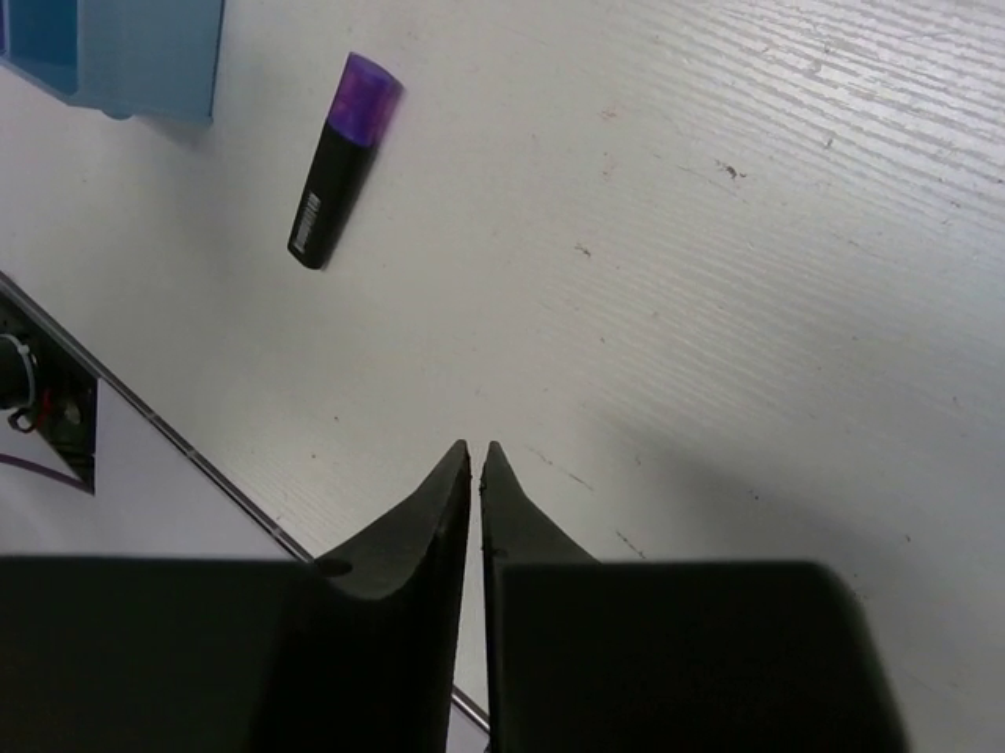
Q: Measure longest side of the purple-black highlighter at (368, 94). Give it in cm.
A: 10
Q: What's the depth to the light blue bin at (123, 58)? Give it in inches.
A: 12
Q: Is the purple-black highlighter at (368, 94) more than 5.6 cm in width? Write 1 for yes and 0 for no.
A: 0
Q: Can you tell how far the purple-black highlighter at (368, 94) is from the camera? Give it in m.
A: 0.27
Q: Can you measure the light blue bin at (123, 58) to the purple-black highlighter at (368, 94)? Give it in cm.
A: 14
